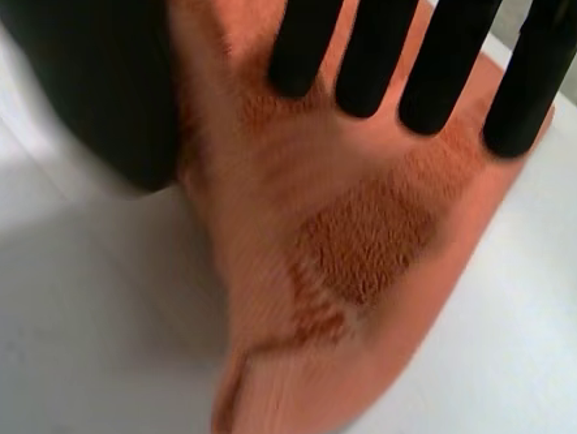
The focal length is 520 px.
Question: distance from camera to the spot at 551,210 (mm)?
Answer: Roughly 254 mm.

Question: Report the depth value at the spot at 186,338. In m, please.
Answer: It's about 0.144 m away.

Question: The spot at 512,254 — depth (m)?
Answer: The spot at 512,254 sits about 0.206 m away.

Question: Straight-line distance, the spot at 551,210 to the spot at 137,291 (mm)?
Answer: The distance is about 208 mm.

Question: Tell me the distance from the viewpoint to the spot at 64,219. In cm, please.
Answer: It's 14.9 cm away.

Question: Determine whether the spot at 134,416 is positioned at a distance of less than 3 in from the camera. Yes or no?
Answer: No

